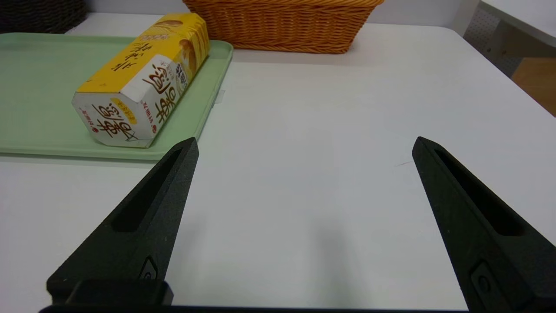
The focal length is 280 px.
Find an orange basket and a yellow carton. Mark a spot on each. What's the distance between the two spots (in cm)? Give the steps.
Orange basket: pixel (282, 24), depth: about 40.7 cm
Yellow carton: pixel (143, 78), depth: about 25.2 cm
Gap in the image plane: about 17.5 cm
Depth gap = 40.7 - 25.2 = 15.5 cm
Distance = sqrt(gap in the image plane^2 + depth gap^2) = sqrt(17.5^2 + 15.5^2) = 23.4 cm
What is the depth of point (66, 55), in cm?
41.5
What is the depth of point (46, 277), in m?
0.181
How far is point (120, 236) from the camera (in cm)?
7.0
